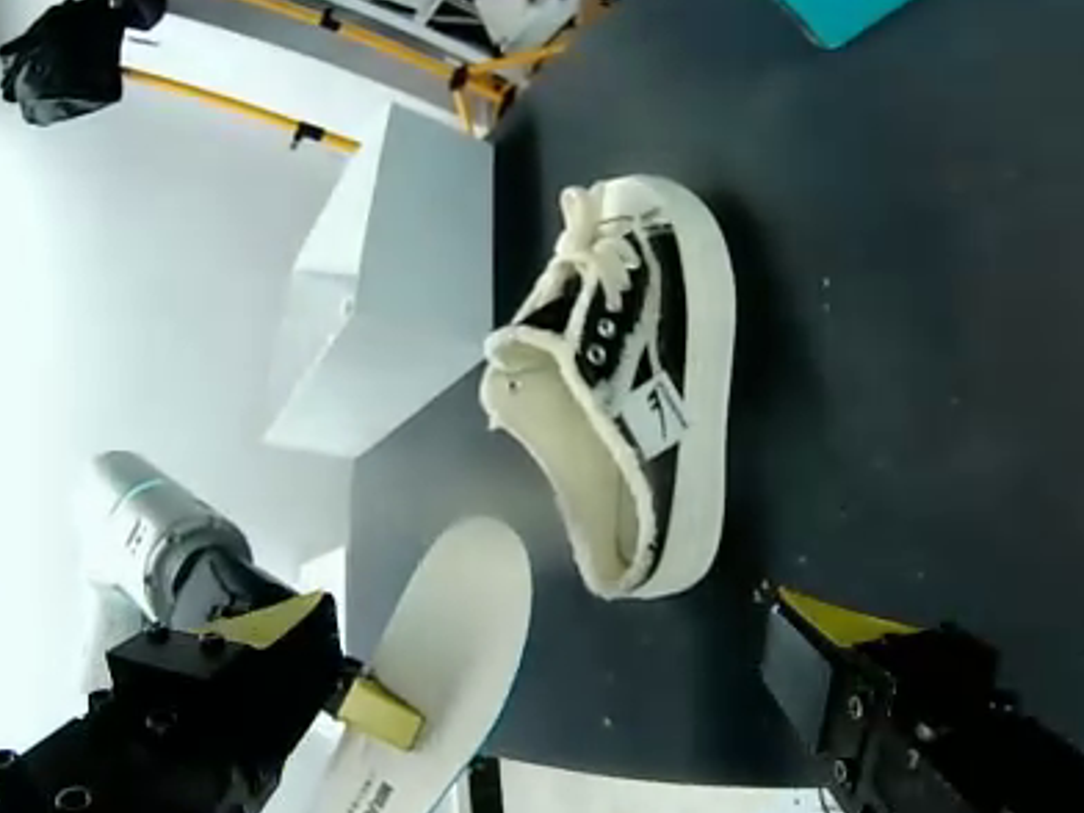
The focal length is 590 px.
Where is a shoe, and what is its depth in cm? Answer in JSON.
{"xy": [604, 377], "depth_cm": 28.1}
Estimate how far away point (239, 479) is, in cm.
142.3
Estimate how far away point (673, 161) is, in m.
0.40
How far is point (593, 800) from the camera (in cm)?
125.4
